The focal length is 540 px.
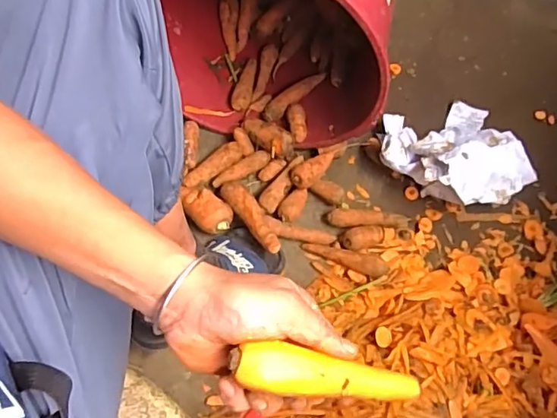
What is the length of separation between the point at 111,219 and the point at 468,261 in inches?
27.26

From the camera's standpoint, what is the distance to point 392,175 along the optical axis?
991 mm

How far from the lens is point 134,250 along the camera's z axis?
36.5 centimetres

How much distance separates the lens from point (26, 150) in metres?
0.36

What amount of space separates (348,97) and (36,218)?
2.380 ft

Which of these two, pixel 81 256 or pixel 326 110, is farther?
pixel 326 110

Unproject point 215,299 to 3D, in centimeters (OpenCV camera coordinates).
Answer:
(-4.1, 5.9, 35.1)

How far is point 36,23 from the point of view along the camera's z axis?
0.44 meters

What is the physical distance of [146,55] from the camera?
493 millimetres

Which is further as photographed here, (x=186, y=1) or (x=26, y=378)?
(x=186, y=1)

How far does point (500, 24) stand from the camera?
3.808 ft

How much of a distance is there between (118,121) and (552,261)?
78.2cm

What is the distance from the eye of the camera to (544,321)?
0.83 meters

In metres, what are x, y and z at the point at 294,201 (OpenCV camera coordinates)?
(0.028, -0.012, 0.920)

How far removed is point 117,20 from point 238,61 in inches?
25.41

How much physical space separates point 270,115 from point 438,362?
1.695ft

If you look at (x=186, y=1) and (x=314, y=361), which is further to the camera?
(x=186, y=1)

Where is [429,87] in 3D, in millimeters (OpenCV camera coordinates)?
(300, -241, 1082)

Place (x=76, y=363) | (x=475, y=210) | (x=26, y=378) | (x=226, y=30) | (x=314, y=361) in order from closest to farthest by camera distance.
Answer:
(x=26, y=378) < (x=314, y=361) < (x=76, y=363) < (x=475, y=210) < (x=226, y=30)

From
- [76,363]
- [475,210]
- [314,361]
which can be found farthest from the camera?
[475,210]

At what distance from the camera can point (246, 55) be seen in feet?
3.52

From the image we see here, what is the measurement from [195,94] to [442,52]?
51.8 cm

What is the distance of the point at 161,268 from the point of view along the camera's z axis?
36.3 cm
